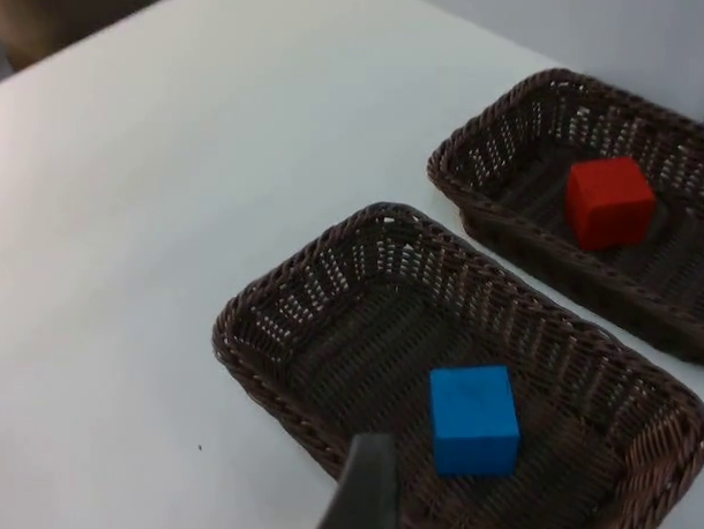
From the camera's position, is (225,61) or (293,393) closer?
(293,393)

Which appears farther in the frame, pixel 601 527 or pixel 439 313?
pixel 439 313

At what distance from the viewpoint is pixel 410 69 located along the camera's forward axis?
0.78 meters

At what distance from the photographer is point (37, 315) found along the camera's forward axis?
579 millimetres

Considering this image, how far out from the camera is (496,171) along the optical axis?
2.041ft

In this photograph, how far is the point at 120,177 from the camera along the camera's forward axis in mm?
688

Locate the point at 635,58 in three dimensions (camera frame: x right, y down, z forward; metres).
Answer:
(0.276, -0.201, 0.702)

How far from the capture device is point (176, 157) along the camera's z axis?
2.307 feet

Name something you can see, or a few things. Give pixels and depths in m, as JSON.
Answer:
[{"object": "blue cube", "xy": [474, 417], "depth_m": 0.425}]

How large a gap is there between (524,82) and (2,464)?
1.696ft

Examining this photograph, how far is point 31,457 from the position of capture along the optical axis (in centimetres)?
49.4

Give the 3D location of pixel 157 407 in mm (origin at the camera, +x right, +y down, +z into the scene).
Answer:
(-143, 105, 515)

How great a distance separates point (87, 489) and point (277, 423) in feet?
0.44

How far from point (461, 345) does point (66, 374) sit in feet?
0.99

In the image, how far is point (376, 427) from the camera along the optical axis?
1.576ft

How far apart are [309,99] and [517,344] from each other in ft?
1.24

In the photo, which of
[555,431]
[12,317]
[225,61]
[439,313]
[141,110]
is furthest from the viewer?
[225,61]

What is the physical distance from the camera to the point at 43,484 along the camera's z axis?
0.48 metres
